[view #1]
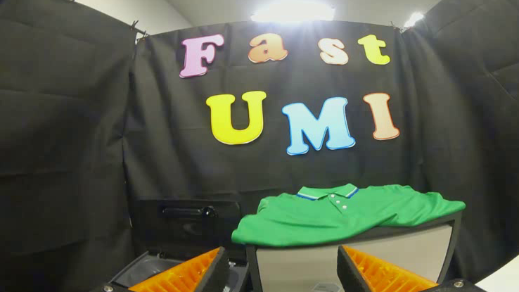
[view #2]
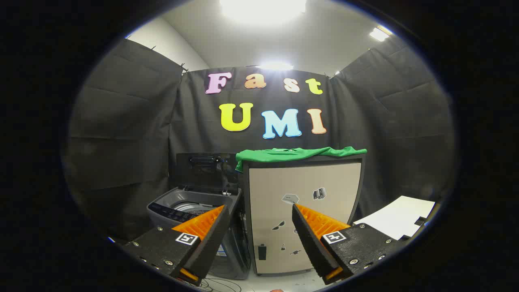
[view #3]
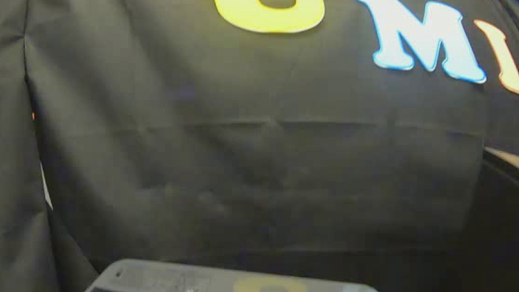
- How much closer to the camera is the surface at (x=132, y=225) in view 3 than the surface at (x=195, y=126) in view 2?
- 56 centimeters.
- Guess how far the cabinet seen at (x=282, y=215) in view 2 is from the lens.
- Approx. 35 centimeters.
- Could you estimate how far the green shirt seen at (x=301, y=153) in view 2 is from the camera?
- Approx. 36 centimeters.
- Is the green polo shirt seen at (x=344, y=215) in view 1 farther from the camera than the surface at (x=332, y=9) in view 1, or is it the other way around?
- The surface at (x=332, y=9) in view 1.
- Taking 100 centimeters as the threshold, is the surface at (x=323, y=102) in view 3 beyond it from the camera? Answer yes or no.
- No.
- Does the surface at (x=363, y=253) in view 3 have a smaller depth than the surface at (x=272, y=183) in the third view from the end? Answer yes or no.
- Yes.
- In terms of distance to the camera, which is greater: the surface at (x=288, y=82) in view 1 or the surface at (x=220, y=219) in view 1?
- The surface at (x=288, y=82) in view 1.
